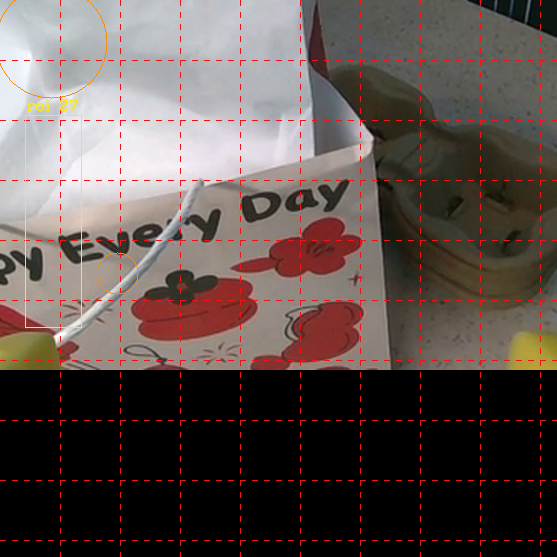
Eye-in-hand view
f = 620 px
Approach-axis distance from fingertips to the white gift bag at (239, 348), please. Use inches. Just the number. 6.5
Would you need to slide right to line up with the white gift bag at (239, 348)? no
